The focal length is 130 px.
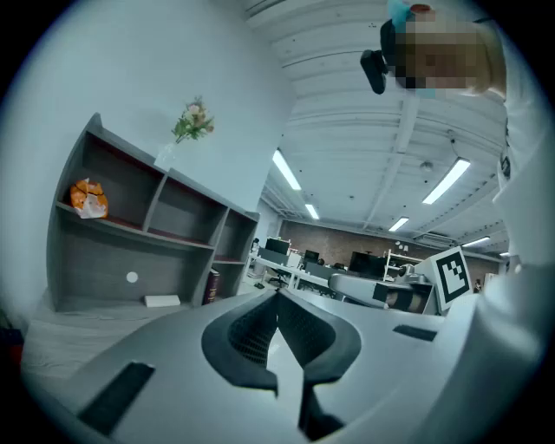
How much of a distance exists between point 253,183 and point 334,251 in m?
4.733

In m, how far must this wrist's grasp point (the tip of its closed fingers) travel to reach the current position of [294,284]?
3.411

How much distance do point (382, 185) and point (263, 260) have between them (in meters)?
3.047

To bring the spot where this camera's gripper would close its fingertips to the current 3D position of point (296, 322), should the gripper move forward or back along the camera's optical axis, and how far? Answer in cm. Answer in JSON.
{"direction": "back", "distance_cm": 3.0}

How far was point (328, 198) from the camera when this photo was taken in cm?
358.5

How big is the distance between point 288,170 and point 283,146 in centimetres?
52.3

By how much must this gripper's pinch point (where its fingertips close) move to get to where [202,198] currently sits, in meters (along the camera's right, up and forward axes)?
(-0.369, 0.174, 0.459)

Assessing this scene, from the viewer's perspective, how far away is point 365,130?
1.393 metres

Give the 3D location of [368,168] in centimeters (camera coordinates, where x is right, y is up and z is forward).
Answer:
(166.6, 101.7, 204.8)

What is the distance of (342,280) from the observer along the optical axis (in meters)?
0.153

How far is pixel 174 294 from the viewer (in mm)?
528

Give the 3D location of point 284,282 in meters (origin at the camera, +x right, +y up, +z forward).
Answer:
(0.186, -1.898, 3.997)

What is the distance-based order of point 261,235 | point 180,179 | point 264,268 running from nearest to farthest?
1. point 180,179
2. point 264,268
3. point 261,235

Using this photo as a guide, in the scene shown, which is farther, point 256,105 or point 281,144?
point 281,144

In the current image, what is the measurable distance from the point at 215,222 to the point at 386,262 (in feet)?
19.014

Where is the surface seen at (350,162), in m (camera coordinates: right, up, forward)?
(1.319, 1.109, 2.082)

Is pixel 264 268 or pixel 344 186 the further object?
pixel 264 268

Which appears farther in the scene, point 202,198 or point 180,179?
point 202,198

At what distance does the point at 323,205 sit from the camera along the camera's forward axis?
414.2cm

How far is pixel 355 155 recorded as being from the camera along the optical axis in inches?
74.93

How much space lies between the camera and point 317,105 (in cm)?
131.0

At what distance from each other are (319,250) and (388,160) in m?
3.914

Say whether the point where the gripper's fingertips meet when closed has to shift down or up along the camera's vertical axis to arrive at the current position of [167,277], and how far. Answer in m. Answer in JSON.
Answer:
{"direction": "down", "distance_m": 0.207}

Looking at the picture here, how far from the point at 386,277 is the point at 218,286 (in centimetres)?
550.4

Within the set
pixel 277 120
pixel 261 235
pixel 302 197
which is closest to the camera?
pixel 277 120

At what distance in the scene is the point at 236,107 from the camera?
0.647 metres

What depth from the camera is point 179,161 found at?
47.4cm
